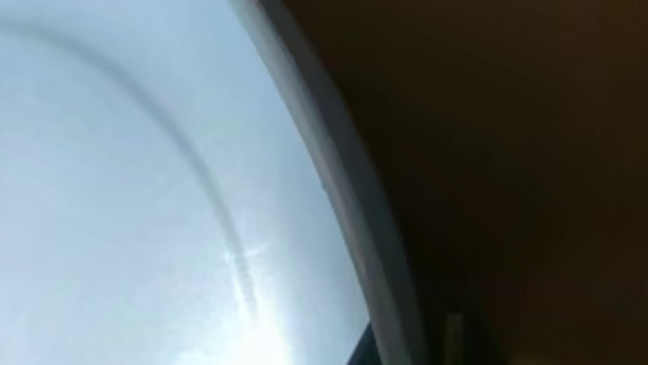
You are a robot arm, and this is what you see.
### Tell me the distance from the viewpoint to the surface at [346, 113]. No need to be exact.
Somewhere near 11 cm.

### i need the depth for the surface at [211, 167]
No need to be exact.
That's 11 cm.

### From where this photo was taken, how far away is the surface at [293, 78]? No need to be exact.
10 cm, roughly.

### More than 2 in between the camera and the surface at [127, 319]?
Yes

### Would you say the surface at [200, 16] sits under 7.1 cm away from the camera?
No

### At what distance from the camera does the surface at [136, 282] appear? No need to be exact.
Its depth is about 12 cm.

